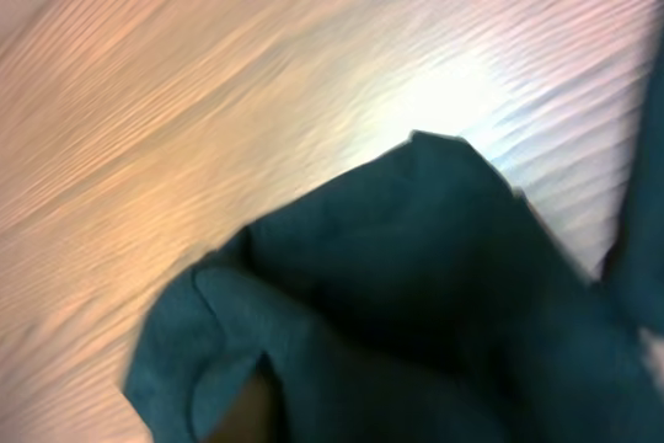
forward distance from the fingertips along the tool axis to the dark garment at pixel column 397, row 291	9.9 centimeters
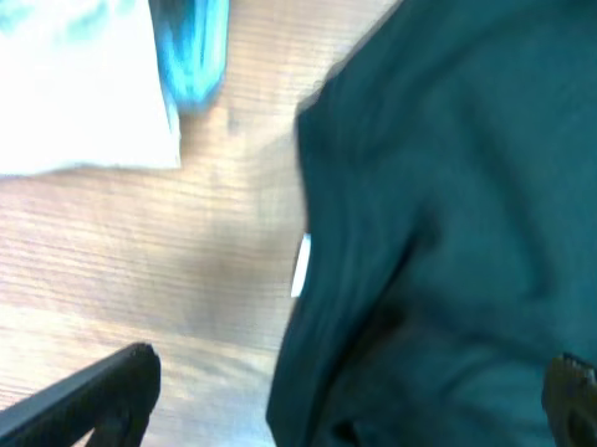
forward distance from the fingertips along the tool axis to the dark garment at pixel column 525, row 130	14.9 centimeters
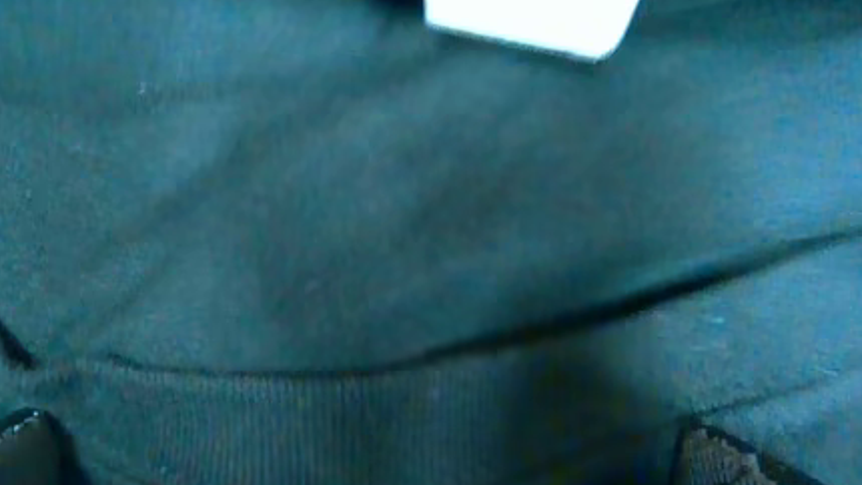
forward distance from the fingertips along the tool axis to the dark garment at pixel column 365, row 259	3.1 centimeters
